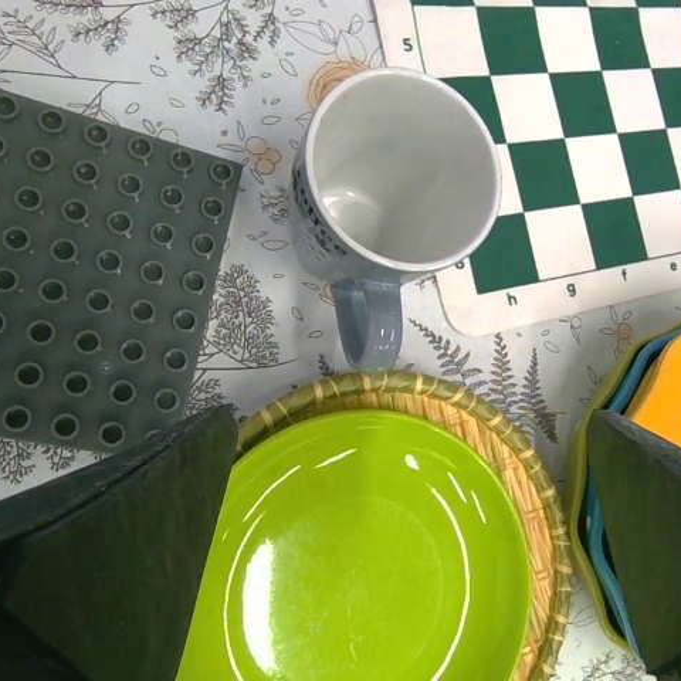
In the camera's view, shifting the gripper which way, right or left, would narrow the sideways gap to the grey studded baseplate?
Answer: left
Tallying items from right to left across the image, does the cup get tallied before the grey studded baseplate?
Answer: yes
